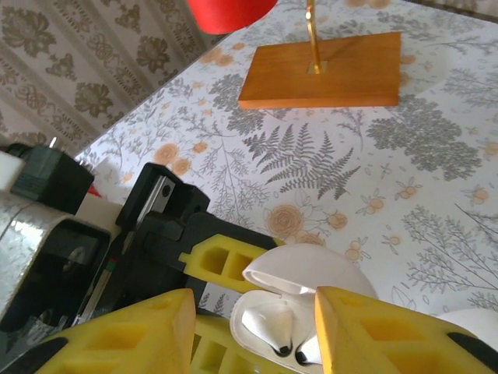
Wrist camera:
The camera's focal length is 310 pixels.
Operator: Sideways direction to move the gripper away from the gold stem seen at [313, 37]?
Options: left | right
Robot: left
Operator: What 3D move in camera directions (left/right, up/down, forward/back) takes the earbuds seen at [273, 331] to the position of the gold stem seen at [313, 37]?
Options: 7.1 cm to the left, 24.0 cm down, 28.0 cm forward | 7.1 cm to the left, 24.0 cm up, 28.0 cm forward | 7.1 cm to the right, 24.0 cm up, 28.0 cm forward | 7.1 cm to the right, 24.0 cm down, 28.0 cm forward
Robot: 7.1 cm to the right, 24.0 cm up, 28.0 cm forward
